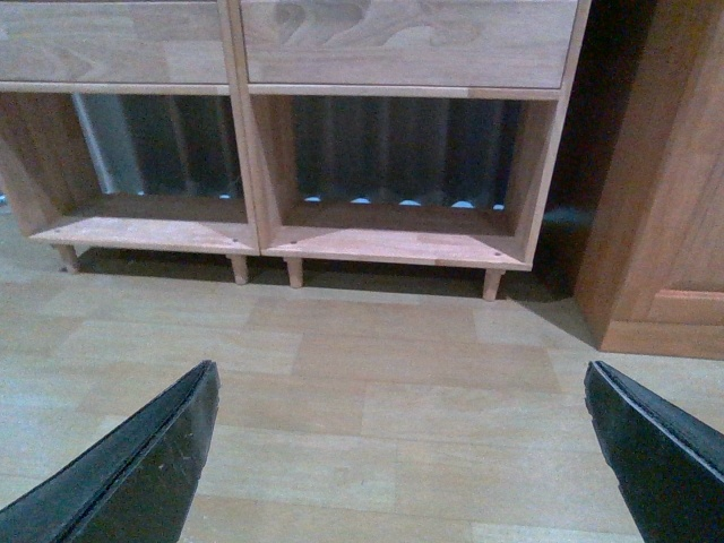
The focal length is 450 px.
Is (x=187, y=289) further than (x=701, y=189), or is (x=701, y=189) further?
(x=187, y=289)

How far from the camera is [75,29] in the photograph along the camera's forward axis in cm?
80.6

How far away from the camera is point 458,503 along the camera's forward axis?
62.3 centimetres

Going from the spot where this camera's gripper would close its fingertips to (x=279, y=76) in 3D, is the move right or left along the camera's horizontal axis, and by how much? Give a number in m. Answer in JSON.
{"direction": "left", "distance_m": 0.157}

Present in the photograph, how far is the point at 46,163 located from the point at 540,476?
4.137 feet

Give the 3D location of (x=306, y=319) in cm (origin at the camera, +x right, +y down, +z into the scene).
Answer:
(-12.1, 9.3, 97.4)

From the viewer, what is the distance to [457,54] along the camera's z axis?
75.1 cm

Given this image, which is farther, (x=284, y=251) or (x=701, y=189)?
(x=284, y=251)

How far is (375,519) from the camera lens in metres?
0.606

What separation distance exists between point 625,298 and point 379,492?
562 millimetres

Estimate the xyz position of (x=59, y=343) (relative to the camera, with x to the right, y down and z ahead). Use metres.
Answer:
(-0.609, 0.134, 0.897)

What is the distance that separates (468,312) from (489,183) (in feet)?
1.293

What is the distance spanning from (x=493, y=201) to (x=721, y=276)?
1.823ft

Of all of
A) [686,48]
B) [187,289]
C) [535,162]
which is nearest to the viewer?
[686,48]

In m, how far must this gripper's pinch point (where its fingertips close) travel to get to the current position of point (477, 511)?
0.614

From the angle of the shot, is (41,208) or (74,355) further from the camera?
(41,208)

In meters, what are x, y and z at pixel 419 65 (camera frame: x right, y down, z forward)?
(0.098, -0.363, 0.769)

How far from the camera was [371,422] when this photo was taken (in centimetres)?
74.0

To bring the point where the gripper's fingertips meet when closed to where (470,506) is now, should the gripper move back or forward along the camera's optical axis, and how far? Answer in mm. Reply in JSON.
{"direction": "forward", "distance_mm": 519}

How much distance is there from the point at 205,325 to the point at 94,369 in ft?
0.711

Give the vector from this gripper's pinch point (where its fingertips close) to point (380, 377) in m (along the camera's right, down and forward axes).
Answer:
(0.026, 0.163, 0.729)

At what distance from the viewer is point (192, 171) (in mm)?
1273

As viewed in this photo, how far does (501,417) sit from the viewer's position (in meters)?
0.750

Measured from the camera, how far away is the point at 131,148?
124.7 cm

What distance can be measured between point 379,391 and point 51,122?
1.022 meters

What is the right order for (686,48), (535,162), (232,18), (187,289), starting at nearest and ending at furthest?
(686,48)
(232,18)
(535,162)
(187,289)

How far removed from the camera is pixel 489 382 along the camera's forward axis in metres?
0.820
